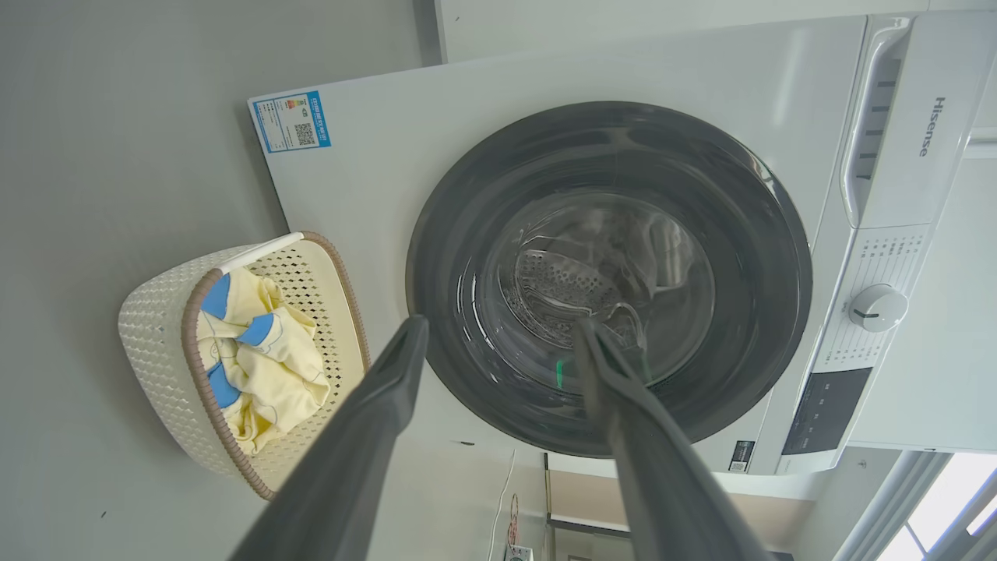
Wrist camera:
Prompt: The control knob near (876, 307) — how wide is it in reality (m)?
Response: 0.059 metres.

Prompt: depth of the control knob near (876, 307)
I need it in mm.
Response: 440 millimetres.

